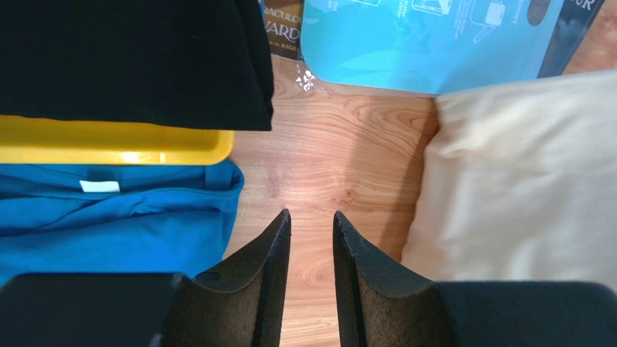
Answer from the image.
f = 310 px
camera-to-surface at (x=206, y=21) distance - 0.16 metres
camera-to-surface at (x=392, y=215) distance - 0.40 metres
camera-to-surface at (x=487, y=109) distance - 0.33 metres
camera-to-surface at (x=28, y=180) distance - 0.24 metres
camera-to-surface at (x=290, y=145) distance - 0.32 metres
